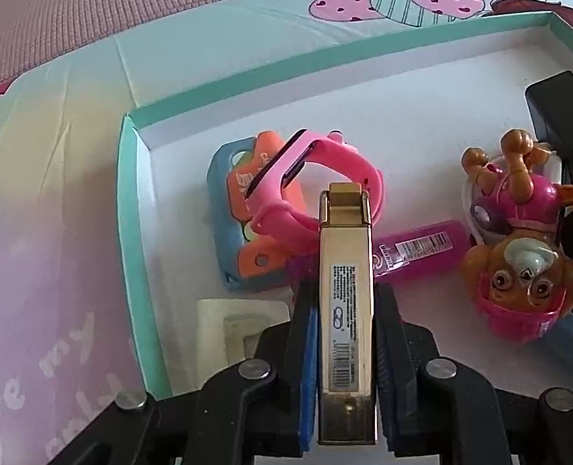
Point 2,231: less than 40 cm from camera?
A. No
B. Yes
B
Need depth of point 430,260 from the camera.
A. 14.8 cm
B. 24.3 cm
A
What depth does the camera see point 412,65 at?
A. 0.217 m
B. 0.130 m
A
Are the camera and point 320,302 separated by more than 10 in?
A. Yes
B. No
B
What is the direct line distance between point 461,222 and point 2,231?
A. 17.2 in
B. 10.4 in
B
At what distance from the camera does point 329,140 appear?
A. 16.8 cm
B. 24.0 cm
A
